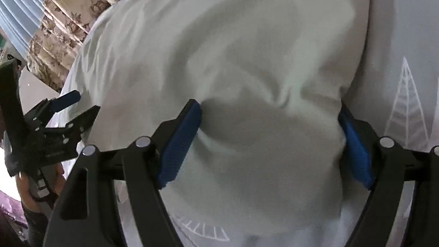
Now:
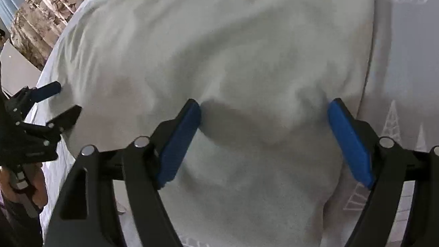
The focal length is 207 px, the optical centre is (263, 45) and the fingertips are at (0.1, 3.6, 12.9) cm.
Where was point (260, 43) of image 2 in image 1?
[260, 21]
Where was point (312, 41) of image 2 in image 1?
[310, 10]
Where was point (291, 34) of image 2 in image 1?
[289, 8]
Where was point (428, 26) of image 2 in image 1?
out of view
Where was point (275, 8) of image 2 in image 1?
out of view
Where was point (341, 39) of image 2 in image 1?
[338, 1]
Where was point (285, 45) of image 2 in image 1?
[284, 19]
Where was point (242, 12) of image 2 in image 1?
out of view
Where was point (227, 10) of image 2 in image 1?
out of view
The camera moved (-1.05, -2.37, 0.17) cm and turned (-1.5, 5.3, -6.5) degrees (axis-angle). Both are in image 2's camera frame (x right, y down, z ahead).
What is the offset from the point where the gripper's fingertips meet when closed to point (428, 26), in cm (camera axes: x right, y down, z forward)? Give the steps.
Same point in image 1: out of view, so can't triangulate
Depth by eye ≈ 14.2 cm
Right of the camera ≈ 14.9 cm
Down from the camera ≈ -1.7 cm
From the fingertips = (right, down, depth) - fingertips = (14.9, -1.7, 14.2) - (0.1, 3.6, 12.9) = (14.8, -5.3, 1.3) cm
Would the fingertips close on that exact spot? no
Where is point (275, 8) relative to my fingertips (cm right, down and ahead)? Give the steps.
Same point in image 1: out of view, so can't triangulate
Depth by eye ≈ 14.9 cm
Right of the camera = (x - centre x) * depth / focal length = (275 - 263) * 14.9 / 207 = 0.9 cm
Down from the camera = (y - centre y) * depth / focal length = (8 - 45) * 14.9 / 207 = -2.7 cm
From the fingertips = (right, down, depth) - fingertips = (0.9, -2.7, 14.9) - (0.1, 3.6, 12.9) = (0.8, -6.3, 2.0) cm
Would the fingertips close on that exact spot? no
